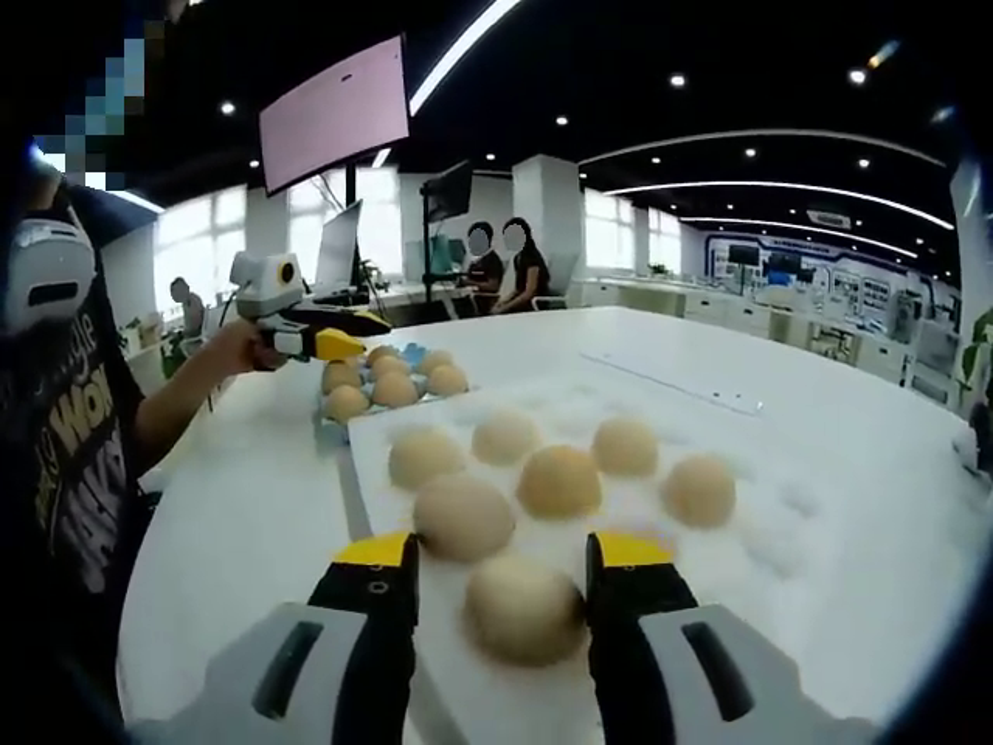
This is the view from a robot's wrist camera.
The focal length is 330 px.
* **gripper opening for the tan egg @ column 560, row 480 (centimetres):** 4.0
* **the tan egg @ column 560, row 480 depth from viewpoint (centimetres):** 14.6
